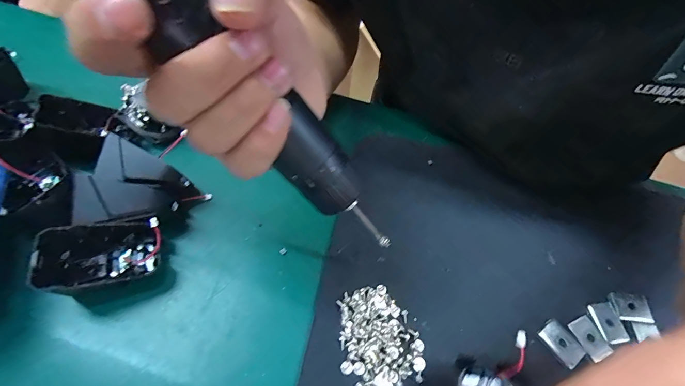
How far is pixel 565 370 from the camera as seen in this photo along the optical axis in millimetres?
226

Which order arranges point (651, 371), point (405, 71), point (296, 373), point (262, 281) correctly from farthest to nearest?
1. point (405, 71)
2. point (262, 281)
3. point (296, 373)
4. point (651, 371)

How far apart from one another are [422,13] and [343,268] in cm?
19.8

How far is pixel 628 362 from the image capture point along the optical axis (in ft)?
0.504

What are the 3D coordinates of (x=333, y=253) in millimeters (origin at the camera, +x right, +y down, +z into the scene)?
(-7, 48, 264)

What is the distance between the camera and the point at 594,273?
10.66 inches

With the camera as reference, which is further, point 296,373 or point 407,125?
point 407,125

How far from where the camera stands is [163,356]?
22.0 cm

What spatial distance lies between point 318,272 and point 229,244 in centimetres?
7.6

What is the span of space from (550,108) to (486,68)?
52mm

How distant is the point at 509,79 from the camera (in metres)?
0.235

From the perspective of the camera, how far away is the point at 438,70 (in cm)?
26.7

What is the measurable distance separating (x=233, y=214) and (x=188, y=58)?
178 millimetres

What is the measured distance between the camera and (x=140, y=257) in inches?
9.71

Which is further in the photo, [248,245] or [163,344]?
[248,245]

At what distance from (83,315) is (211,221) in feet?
0.340

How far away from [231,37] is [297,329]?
191mm

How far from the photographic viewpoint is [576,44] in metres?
0.196

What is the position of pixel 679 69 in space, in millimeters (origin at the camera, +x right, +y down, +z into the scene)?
(173, -63, 170)

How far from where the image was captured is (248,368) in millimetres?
220

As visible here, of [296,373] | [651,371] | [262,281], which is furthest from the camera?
[262,281]

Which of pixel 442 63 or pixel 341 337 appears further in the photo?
pixel 442 63

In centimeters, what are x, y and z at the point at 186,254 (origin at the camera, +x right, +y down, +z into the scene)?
(-12.2, 4.8, 26.0)
